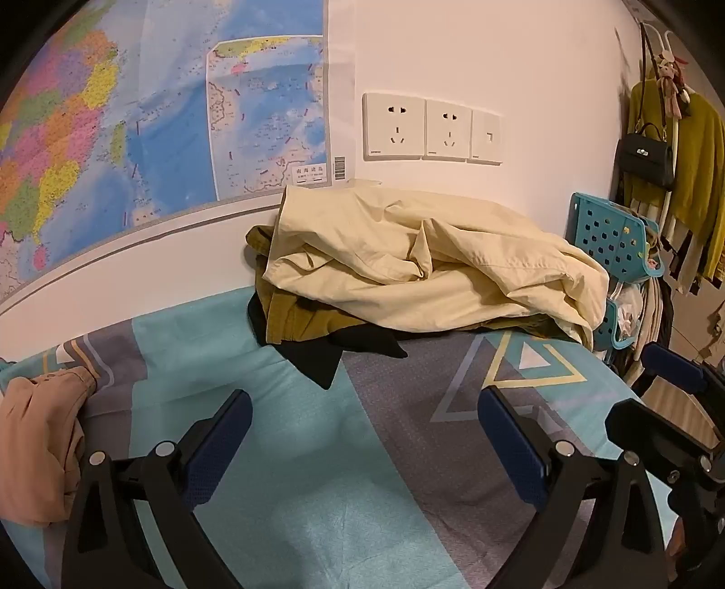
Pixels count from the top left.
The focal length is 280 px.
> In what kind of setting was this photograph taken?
A bedroom, above a bed
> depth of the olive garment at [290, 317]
11.2 inches
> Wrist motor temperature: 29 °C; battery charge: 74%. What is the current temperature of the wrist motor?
The wrist motor temperature is 29 °C.
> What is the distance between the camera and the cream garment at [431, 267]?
10.9 inches
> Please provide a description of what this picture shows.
The picture shows black gripper fingers with dark blue pads above a bed with a teal and grey patterned cover, on which folded garments lie beneath a wall map and white electrical sockets, with hanging clothes, a black handbag and blue baskets to the right.
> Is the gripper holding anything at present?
No object is visibly held between the gripper's fingers.
